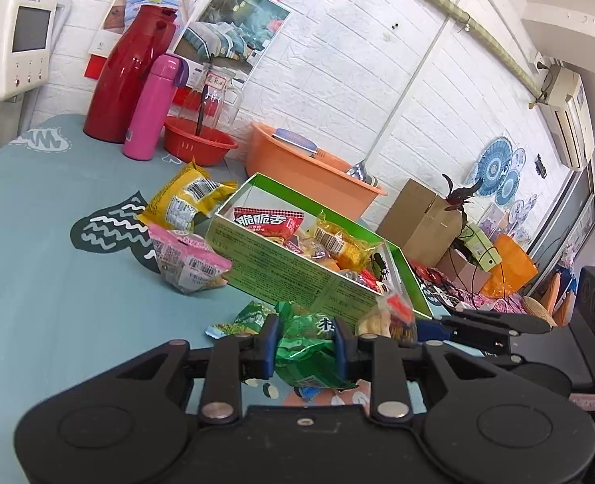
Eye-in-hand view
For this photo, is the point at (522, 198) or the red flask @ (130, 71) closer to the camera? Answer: The red flask @ (130, 71)
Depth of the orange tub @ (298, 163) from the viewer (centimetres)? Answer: 54.6 cm
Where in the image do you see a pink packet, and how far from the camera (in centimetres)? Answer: (188, 258), 24.2 cm
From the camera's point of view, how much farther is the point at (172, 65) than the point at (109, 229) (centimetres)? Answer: 12.0 cm
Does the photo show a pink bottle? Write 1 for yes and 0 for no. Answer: 1
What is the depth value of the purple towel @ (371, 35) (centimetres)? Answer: No purple towel in view
